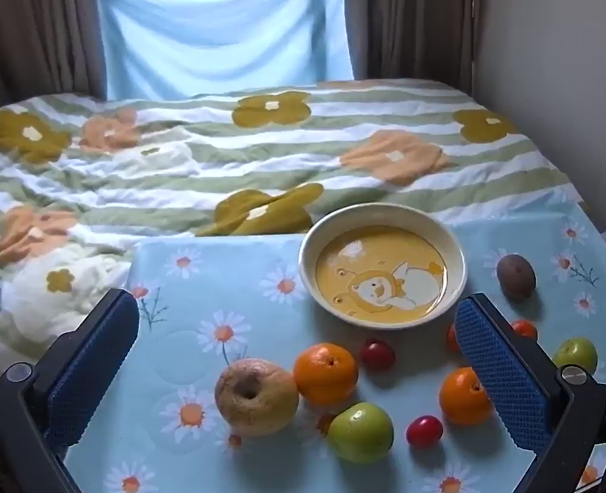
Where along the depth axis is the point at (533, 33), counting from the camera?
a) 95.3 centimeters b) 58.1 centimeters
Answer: a
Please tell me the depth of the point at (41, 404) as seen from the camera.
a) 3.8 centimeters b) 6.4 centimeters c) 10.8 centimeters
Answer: b
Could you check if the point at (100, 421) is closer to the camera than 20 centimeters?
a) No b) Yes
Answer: a
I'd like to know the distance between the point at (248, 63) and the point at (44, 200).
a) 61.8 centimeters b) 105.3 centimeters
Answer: b
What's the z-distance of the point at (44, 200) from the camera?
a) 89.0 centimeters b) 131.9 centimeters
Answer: a
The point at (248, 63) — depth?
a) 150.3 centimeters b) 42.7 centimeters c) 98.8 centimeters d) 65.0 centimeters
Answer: a
